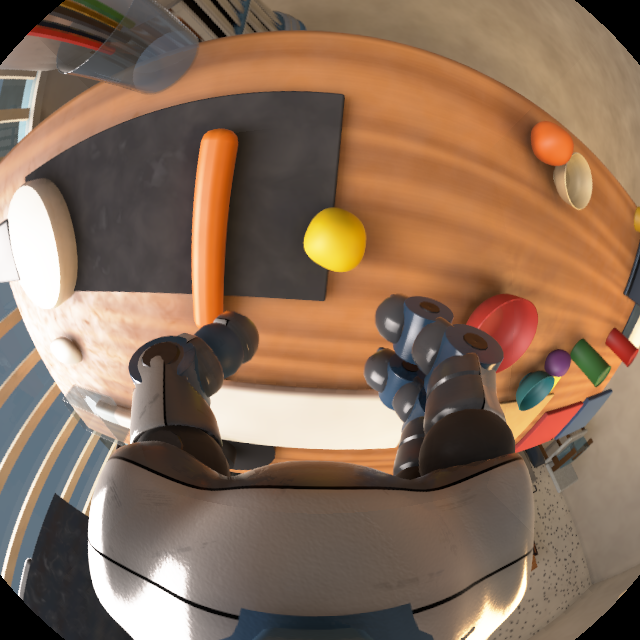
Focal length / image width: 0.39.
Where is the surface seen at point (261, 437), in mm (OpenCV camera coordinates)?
(-104, 208, 395)

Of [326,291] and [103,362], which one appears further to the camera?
[103,362]

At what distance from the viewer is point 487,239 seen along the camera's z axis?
0.23 metres

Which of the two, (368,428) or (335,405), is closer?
(335,405)

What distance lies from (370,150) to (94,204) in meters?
0.33

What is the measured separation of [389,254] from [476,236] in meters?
0.11

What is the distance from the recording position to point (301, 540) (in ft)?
0.07

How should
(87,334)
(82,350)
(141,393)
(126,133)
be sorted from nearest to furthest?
(141,393)
(126,133)
(87,334)
(82,350)

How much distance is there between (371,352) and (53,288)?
1.599 ft

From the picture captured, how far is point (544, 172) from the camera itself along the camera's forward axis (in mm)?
178

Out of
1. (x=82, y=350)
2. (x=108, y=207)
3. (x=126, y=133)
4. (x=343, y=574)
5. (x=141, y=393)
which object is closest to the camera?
(x=343, y=574)

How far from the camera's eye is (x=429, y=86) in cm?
14.9

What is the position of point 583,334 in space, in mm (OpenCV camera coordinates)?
(573, 32, 314)

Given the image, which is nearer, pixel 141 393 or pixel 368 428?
pixel 141 393

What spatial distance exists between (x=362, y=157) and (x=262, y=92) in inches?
4.60

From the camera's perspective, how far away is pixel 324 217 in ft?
0.65

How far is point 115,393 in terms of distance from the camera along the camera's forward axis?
39.0cm

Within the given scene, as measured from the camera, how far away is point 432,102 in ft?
0.52

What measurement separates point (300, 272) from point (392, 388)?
0.18 meters

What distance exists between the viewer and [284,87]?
15.7 cm

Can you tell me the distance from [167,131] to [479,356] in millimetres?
305

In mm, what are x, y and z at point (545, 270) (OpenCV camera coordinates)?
(330, -73, 249)

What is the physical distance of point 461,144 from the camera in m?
0.18
